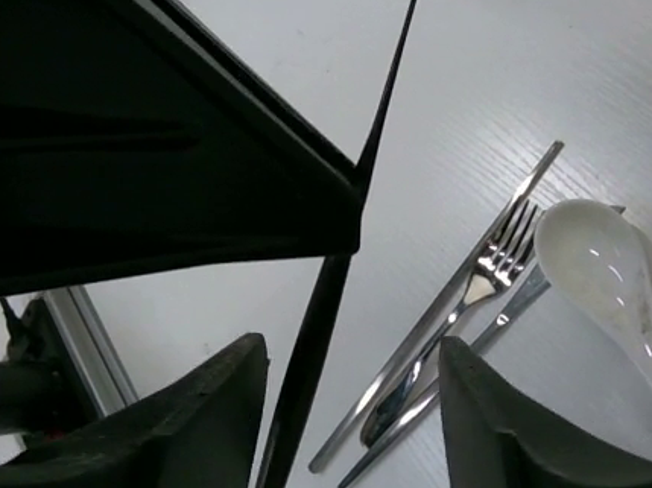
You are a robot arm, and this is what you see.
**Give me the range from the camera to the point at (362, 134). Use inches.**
Roughly 14.8 in.

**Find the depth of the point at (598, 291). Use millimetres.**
Roughly 259 mm from the viewpoint.

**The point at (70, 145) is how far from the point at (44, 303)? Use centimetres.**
I'd say 52.2 cm.

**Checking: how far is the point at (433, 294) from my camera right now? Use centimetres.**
It's about 32.4 cm away.

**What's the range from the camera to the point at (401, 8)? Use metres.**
About 0.373 m.

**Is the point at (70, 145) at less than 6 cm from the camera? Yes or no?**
No

